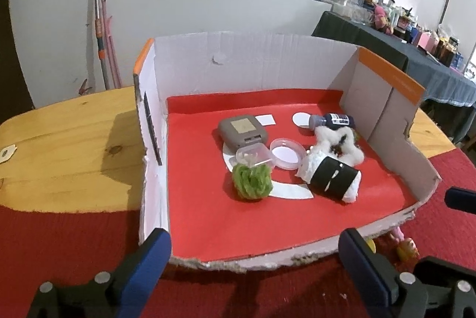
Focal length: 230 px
- Suppose the lens faces north horizontally: is the white cardboard box @ (383, 98) more to the west or east of the image centre?
= east
- If this photo were placed immediately to the left of another photo, would the white cardboard box @ (383, 98) be closer to the join than to this photo's outer edge?
= yes
